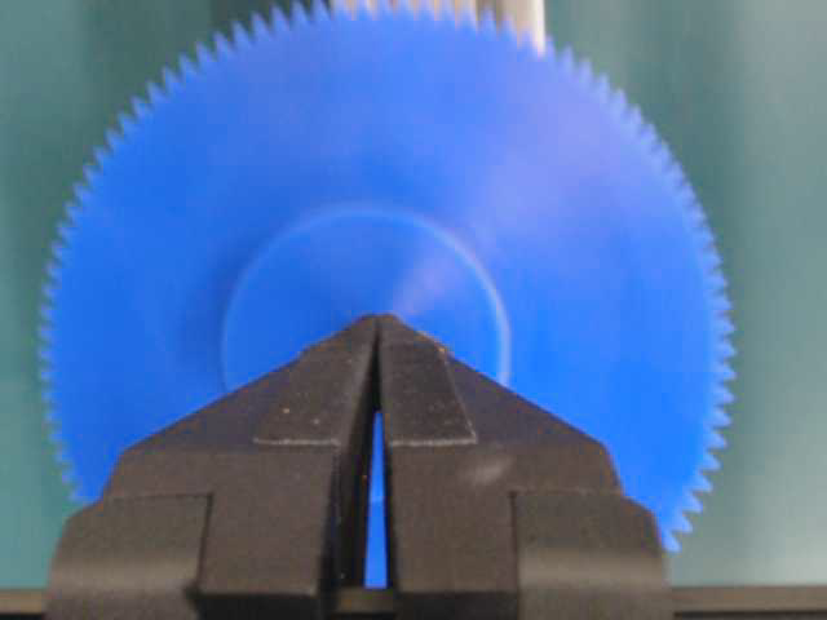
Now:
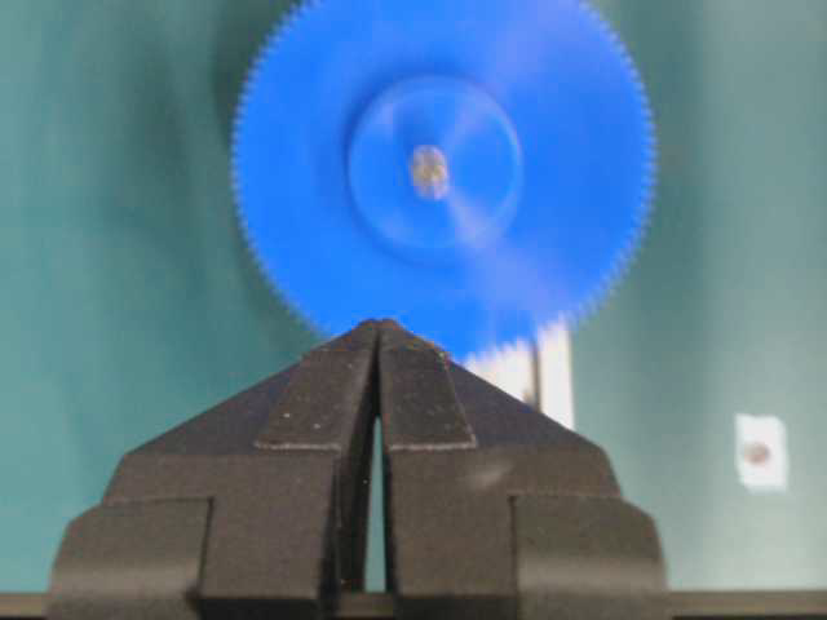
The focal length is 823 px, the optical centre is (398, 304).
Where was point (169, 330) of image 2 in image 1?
[34, 511]
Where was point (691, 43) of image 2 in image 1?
[754, 141]
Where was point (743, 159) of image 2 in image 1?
[824, 301]
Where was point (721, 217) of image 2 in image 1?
[793, 380]
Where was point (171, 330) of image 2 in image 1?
[36, 511]
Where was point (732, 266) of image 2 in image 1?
[806, 447]
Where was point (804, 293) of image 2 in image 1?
out of view
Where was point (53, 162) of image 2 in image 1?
out of view
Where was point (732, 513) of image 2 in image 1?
out of view
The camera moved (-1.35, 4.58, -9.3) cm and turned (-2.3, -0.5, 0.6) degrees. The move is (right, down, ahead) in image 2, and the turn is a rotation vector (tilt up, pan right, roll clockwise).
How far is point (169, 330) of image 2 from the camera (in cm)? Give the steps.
Match in image 1: (34, 511)
Lens distortion: small
With the camera's turn undone = (34, 511) rotated by (2.3, 0.5, -0.6) degrees = (48, 479)
Disparity in y = 479 - 330 = 149 px
Pixels from centre = 479 - 304 = 175 px
Depth = (focal length * move down - pixels from centre * move ahead) / disparity = (823 * 4.58 - 175 * (-9.3)) / 149 = (3769.34 - (-1627.5)) / 149 = 5396.84 / 149 = 36.2 cm
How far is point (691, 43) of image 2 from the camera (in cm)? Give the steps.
Match in image 1: (754, 141)
Lens distortion: small
With the camera's turn undone = (754, 141) rotated by (2.3, 0.5, -0.6) degrees = (764, 102)
Disparity in x = 764 - 691 = 73 px
Pixels from centre = 764 - 398 = 366 px
Depth = (focal length * move right - pixels from centre * move ahead) / disparity = (823 * (-1.35) - 366 * (-9.3)) / 73 = (-1111.05 - (-3403.8)) / 73 = 2292.75 / 73 = 31.4 cm
